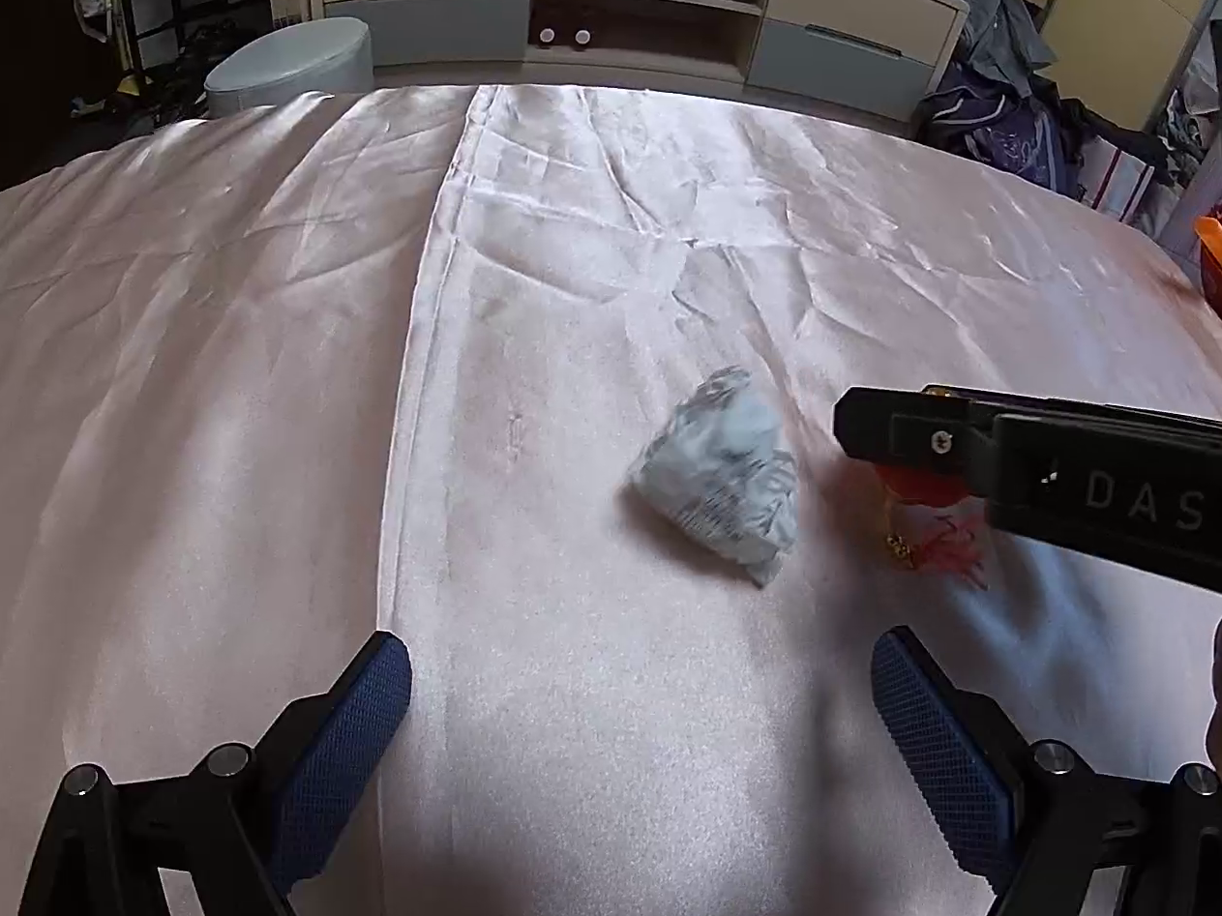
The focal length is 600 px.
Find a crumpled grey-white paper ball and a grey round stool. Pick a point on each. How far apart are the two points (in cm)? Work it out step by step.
Crumpled grey-white paper ball: at (722, 478), depth ≈ 13.9 cm
Grey round stool: at (291, 67), depth ≈ 67.2 cm
Offset across the image ≈ 88.7 cm
Depth offset = 67.2 − 13.9 = 53.3 cm
Straight-line distance = √(offset across the image² + depth offset²) = √(88.7² + 53.3²) = 103.5 cm
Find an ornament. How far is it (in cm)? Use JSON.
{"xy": [920, 487], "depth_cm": 14.4}
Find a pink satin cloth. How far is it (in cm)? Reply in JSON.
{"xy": [161, 429], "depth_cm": 13.9}
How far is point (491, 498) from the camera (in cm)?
14.8
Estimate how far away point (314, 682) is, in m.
0.11
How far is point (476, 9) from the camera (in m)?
0.95
